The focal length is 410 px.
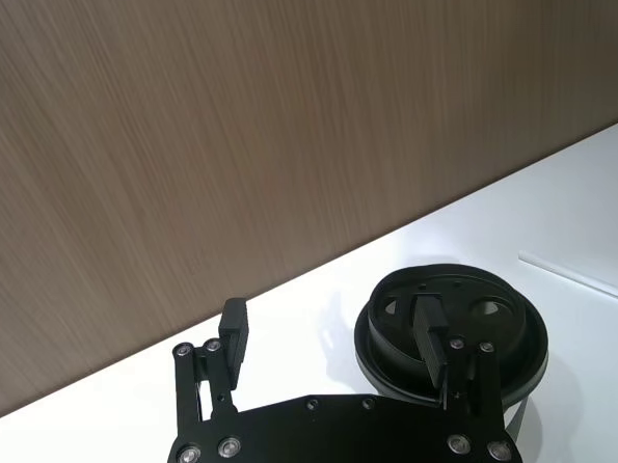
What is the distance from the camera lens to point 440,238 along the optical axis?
0.430m

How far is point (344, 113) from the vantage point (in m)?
0.388

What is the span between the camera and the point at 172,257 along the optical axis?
0.373m

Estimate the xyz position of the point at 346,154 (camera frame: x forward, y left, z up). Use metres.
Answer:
(0.407, -0.037, 0.077)

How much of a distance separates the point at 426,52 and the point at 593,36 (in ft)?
0.837

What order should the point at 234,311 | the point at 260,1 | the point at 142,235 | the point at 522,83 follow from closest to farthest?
the point at 234,311 < the point at 260,1 < the point at 142,235 < the point at 522,83

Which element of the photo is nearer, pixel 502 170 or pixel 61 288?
pixel 61 288

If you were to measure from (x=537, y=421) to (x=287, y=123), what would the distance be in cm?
29.3

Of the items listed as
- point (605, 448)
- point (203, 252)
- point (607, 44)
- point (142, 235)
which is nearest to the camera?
point (605, 448)

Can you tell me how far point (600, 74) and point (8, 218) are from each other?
670mm

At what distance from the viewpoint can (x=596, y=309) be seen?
30.0 cm

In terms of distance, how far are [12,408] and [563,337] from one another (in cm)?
45.6

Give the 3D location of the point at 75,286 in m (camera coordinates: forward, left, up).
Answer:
(0.346, 0.197, -0.046)

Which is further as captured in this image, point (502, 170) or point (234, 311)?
point (502, 170)

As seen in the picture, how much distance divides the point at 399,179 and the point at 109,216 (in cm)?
28.9

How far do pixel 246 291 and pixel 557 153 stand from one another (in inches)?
17.44

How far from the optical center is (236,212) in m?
0.382

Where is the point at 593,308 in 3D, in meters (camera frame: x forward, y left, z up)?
(0.302, -0.215, -0.058)

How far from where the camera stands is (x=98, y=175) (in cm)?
32.1

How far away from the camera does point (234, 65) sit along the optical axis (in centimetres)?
33.1

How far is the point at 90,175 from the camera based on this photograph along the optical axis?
319 mm

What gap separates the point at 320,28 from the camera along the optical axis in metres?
0.348

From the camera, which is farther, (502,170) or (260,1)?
(502,170)
